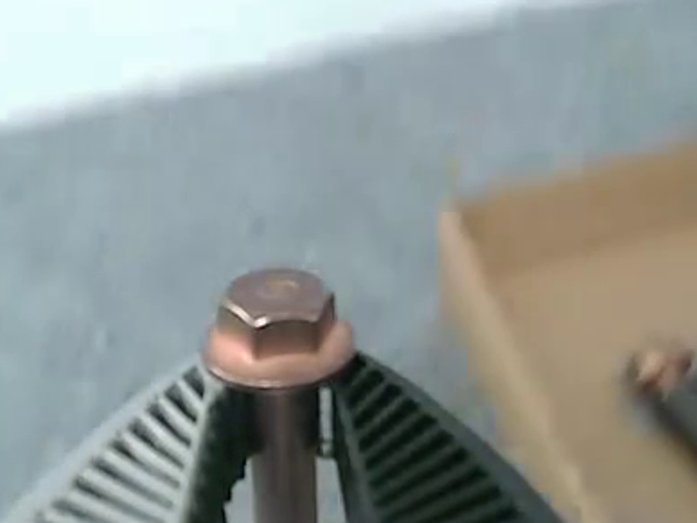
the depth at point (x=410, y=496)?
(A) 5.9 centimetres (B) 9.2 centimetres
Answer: (B)
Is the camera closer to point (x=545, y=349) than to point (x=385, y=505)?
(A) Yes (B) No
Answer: (B)
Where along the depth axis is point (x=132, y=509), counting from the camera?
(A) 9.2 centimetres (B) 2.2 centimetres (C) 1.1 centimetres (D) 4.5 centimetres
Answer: (A)
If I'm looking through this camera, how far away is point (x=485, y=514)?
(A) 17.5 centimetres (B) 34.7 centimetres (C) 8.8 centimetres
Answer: (C)
